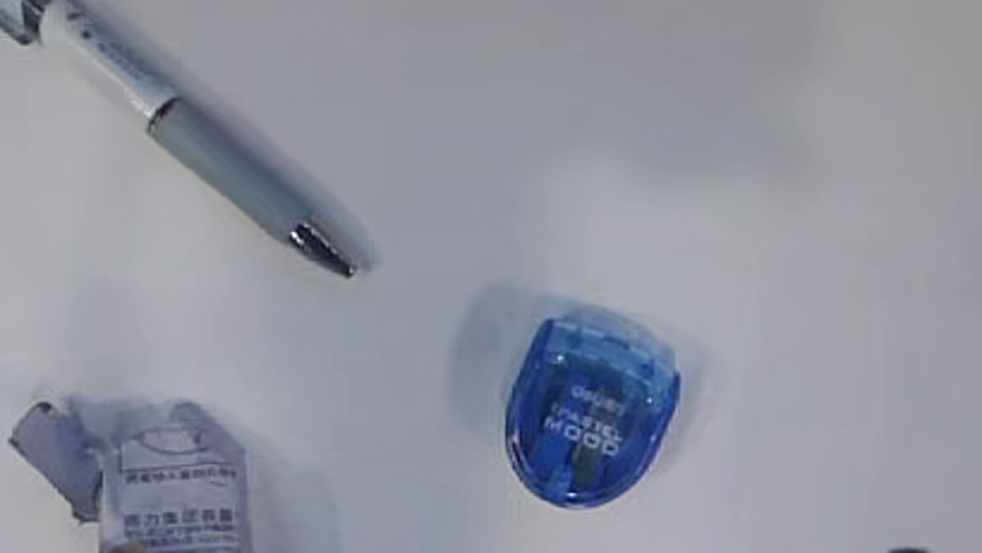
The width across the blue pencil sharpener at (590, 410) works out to 3.7 cm.
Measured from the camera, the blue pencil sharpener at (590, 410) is 26.7 cm away.
